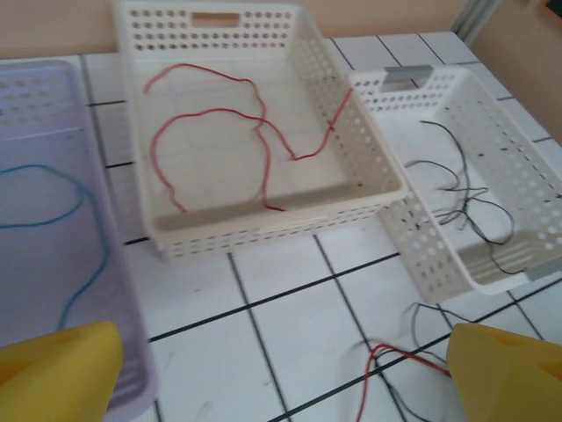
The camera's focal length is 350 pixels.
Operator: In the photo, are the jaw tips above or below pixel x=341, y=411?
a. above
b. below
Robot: a
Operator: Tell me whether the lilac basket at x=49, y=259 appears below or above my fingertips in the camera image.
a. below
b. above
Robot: b
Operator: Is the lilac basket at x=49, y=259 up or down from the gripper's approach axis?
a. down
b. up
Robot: a
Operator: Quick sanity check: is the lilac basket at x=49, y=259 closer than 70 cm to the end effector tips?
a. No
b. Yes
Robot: b
